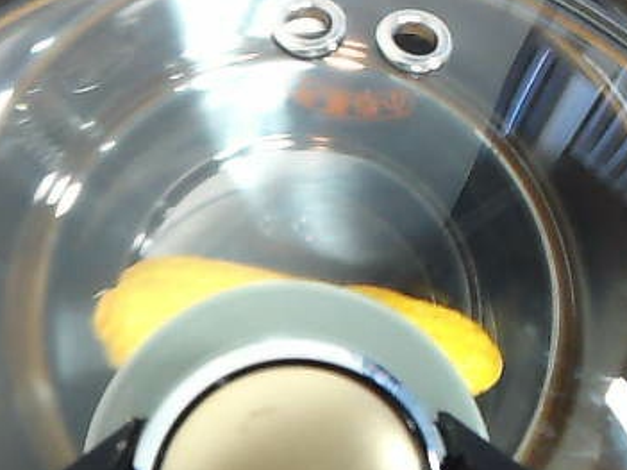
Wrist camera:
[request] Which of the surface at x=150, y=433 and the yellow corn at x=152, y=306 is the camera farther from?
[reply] yellow corn at x=152, y=306
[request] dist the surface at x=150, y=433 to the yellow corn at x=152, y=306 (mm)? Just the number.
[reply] 157
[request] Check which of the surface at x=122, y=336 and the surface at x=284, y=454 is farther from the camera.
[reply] surface at x=122, y=336
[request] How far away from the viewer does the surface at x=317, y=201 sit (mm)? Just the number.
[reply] 301
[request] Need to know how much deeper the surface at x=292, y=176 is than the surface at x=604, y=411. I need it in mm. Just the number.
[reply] 46
